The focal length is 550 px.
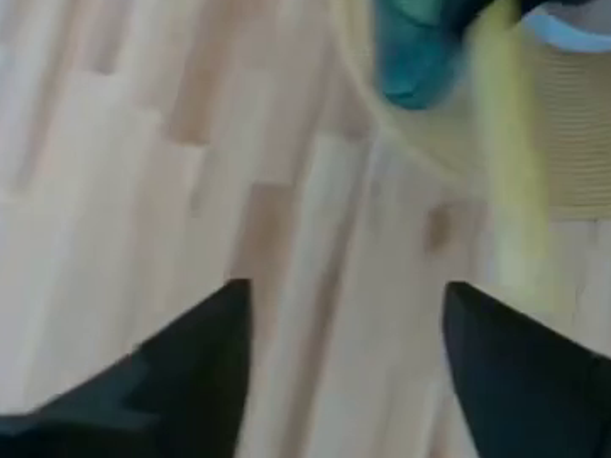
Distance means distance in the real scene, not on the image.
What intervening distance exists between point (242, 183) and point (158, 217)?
0.239 ft

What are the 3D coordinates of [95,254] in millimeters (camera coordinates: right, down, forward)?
(-167, 20, 438)

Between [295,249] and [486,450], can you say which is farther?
[295,249]

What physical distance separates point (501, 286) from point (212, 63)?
0.294 metres

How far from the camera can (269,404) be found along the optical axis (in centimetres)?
41.7

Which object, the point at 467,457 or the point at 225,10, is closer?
the point at 467,457

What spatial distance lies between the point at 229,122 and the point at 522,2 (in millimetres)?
321

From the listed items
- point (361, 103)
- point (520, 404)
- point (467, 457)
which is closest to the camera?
point (520, 404)

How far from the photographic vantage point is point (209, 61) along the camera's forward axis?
17.89 inches

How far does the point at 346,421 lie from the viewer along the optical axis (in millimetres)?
413

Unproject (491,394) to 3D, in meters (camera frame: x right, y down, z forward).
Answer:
(0.029, 0.026, 0.085)

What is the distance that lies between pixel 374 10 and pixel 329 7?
6.10 inches

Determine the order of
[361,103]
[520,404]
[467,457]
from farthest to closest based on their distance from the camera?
[361,103]
[467,457]
[520,404]

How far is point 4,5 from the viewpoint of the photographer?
0.469m

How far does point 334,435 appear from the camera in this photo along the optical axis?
412 mm

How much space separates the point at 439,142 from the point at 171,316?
251 millimetres

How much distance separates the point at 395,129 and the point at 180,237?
0.192 m

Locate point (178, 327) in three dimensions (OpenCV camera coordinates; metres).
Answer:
(-0.019, 0.015, 0.083)

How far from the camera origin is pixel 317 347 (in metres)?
0.420

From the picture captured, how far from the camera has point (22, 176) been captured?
0.448 m

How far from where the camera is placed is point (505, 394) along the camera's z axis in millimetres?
81

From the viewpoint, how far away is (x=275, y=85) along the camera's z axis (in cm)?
44.9

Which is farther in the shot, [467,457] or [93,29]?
[93,29]
